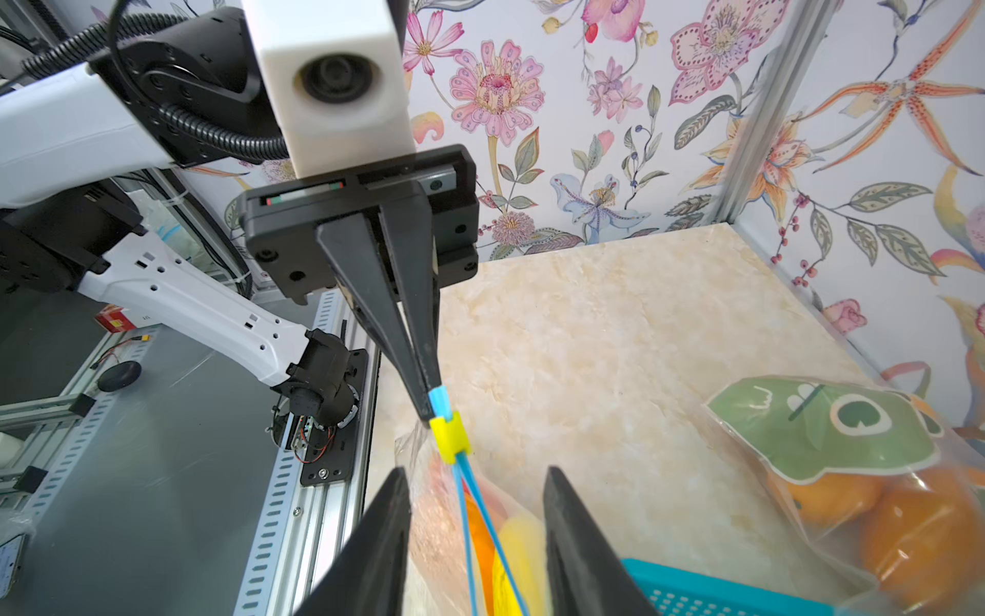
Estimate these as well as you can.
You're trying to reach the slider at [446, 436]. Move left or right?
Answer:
left
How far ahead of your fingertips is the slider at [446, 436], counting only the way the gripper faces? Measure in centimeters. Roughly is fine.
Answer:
2
